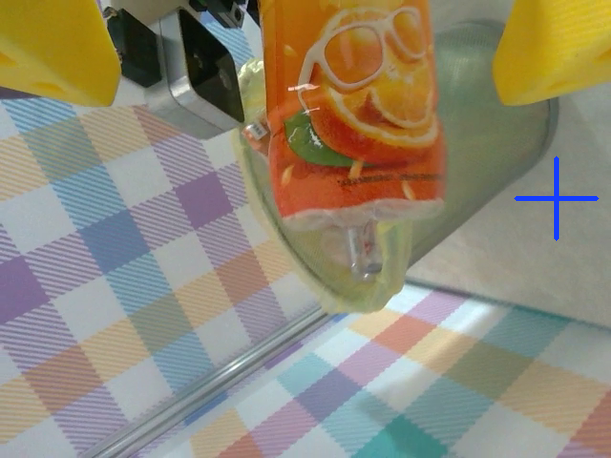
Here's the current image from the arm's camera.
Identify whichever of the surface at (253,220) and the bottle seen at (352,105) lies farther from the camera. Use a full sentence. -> Of the surface at (253,220) and the bottle seen at (352,105), the one sitting further away is the surface at (253,220).
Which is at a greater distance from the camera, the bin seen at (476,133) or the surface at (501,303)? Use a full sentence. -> Of the bin seen at (476,133) and the surface at (501,303), the camera is farther from the surface at (501,303).
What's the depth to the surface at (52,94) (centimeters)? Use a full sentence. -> The camera depth at the surface at (52,94) is 8.2 centimetres.
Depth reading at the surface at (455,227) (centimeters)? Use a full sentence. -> The distance from the camera to the surface at (455,227) is 36.9 centimetres.
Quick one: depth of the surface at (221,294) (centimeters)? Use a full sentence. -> Looking through the camera, the surface at (221,294) is about 76.0 centimetres away.
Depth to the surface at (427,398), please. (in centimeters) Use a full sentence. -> In this image, the depth of the surface at (427,398) is roughly 51.3 centimetres.
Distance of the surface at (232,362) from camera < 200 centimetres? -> Yes.
